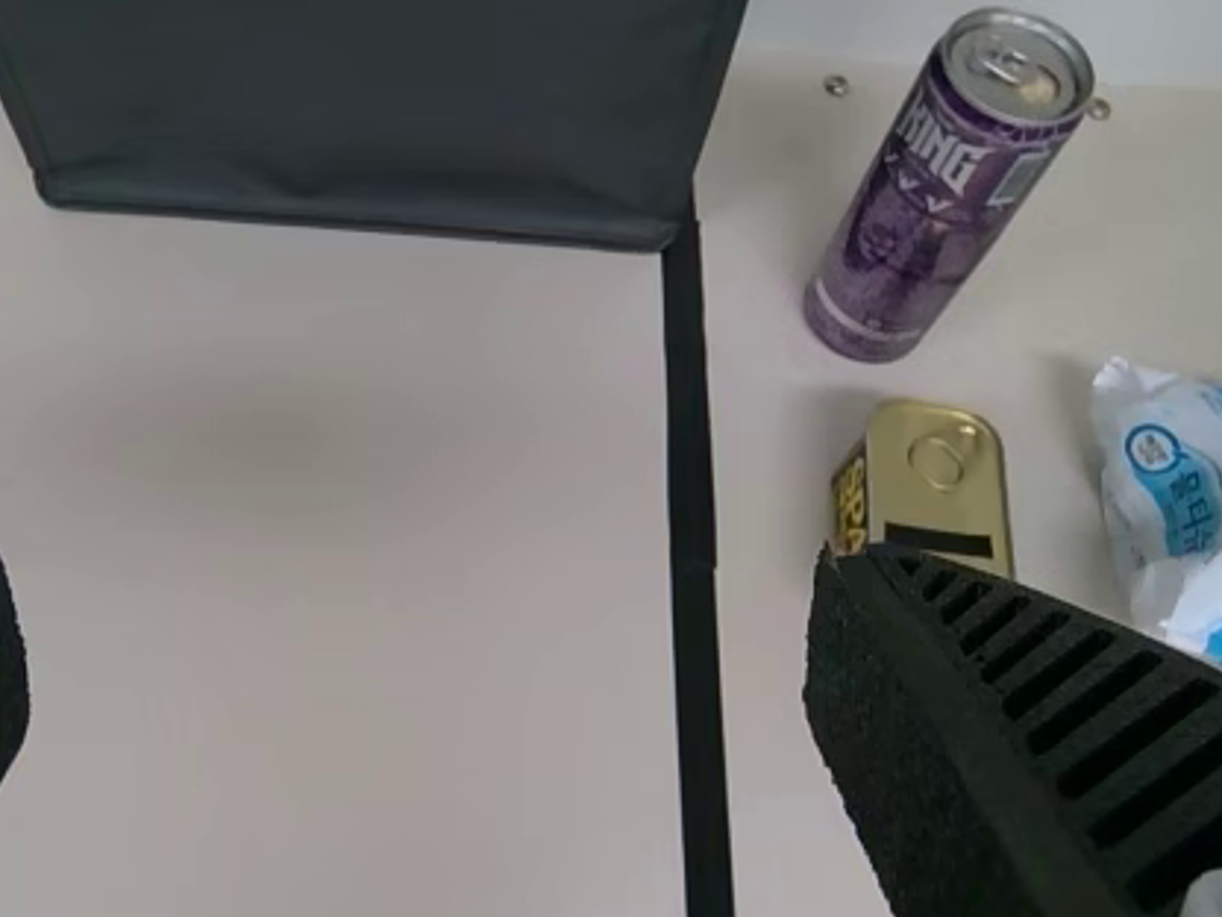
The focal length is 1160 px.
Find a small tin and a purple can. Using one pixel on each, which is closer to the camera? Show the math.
Small tin: pixel (923, 477), depth: about 44.9 cm
Purple can: pixel (997, 104), depth: about 39.1 cm
Compare the depths: 39.1 < 44.9
Answer: purple can
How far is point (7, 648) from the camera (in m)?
0.11
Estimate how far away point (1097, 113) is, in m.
0.60
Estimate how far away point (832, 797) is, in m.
0.44
